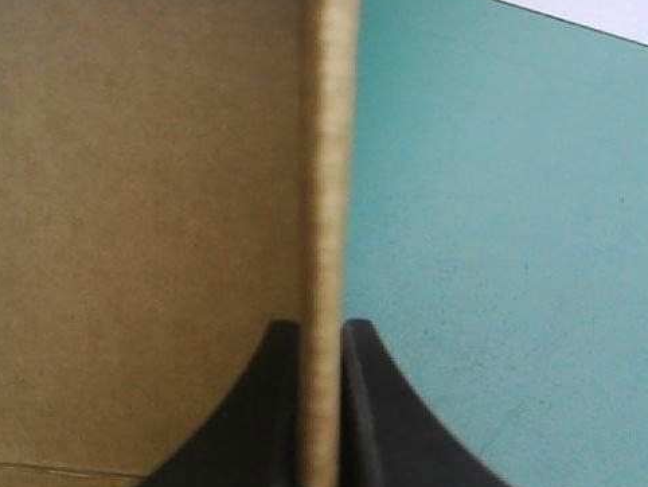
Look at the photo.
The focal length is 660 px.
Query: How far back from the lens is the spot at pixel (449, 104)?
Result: 51.9 cm
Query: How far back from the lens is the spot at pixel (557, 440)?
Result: 42.7 cm
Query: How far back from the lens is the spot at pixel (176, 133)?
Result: 15.7 cm
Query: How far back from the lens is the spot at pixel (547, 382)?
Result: 43.9 cm
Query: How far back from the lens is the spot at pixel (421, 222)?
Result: 48.3 cm
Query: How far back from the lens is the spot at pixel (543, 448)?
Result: 42.5 cm
